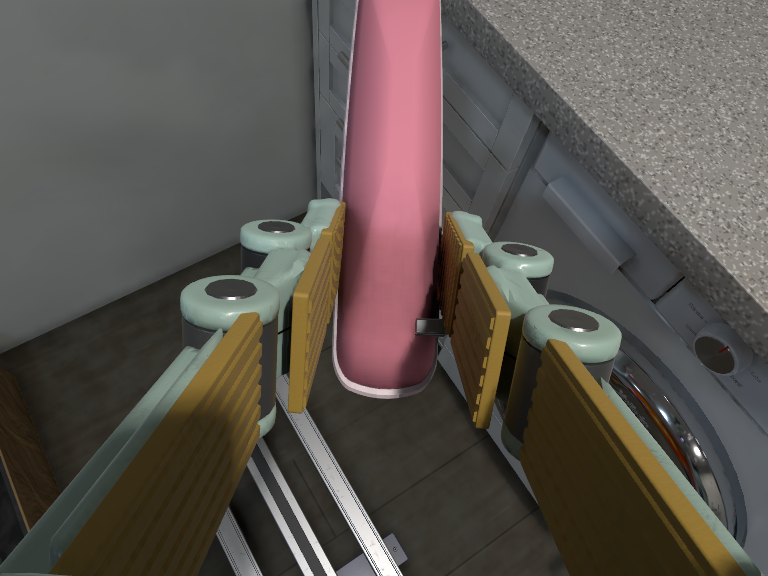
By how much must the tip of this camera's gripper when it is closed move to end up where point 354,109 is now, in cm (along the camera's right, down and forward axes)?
(-1.4, -6.3, 2.9)

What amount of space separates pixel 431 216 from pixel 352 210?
29mm

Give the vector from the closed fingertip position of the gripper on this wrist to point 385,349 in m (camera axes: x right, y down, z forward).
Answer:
(-0.002, 0.028, 0.001)

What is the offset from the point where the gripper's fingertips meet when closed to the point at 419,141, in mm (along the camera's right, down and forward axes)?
(10, -46, 11)

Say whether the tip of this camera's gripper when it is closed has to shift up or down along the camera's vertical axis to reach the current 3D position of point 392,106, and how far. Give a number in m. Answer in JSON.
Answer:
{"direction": "up", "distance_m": 0.060}

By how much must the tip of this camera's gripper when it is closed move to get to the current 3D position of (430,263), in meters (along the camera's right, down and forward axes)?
(0.014, -0.002, 0.005)

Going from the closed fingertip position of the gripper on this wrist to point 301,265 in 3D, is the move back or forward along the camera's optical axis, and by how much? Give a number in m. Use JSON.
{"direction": "back", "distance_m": 0.050}

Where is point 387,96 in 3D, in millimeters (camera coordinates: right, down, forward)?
(1, -71, 216)

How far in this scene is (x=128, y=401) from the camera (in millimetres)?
1265

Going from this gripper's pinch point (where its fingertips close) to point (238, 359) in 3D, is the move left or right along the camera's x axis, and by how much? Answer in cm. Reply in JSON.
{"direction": "left", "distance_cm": 2.9}

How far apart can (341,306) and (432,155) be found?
66mm

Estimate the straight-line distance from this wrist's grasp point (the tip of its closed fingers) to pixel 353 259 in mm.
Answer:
15

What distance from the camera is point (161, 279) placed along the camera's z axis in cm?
140.0

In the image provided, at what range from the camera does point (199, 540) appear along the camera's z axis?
0.094 metres

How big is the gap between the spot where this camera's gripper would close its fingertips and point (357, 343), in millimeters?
28

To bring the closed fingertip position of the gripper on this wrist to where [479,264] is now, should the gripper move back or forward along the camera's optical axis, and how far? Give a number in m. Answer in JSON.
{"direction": "back", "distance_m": 0.038}

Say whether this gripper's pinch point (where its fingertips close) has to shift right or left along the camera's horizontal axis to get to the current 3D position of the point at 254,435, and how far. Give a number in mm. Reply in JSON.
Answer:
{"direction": "left", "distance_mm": 31}

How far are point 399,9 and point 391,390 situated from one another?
5.96 inches

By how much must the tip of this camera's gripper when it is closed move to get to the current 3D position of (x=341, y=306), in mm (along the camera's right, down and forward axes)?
(-18, 13, 11)

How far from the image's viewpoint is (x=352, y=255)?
206 mm
